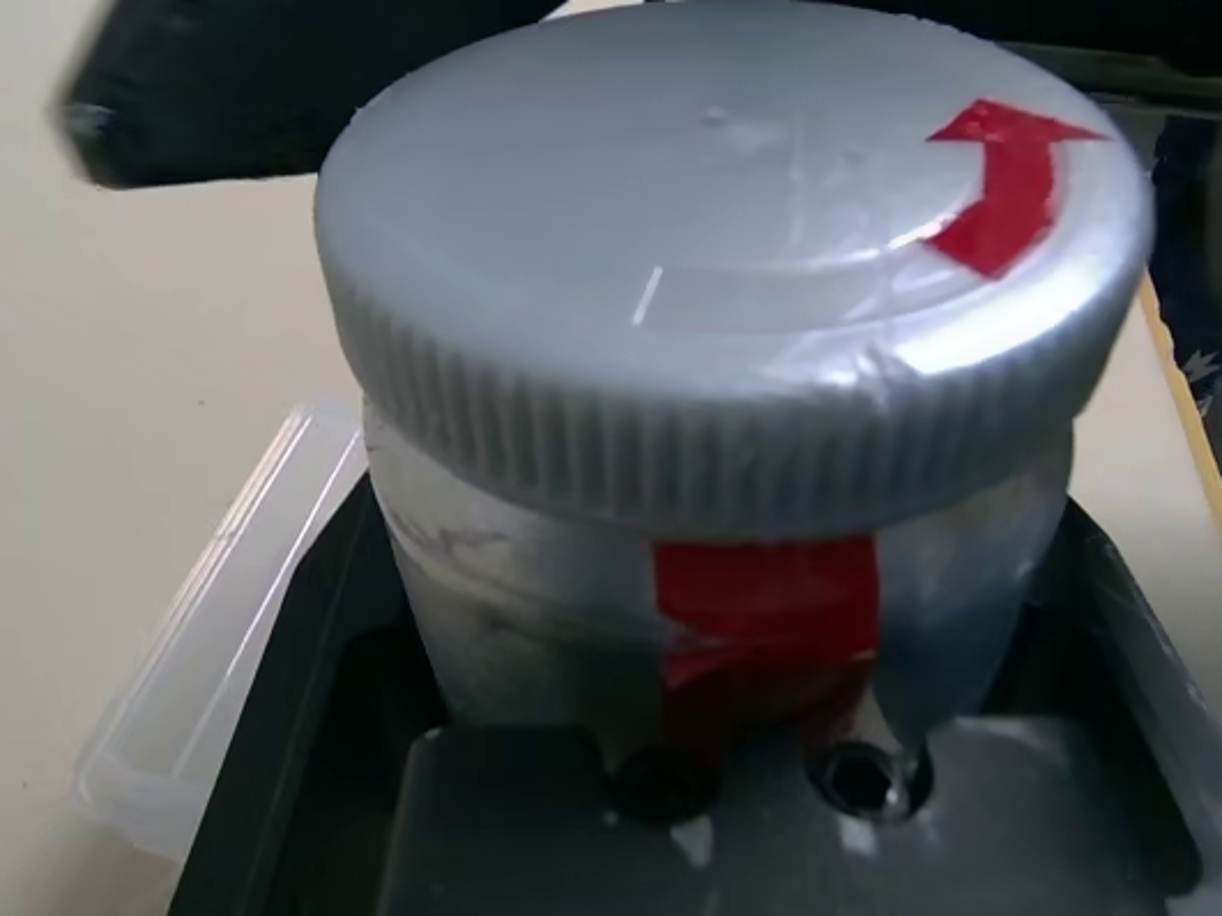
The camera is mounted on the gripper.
1. Width of the round grey cap please. [inches] Tell me briefly.
Something like 2in.
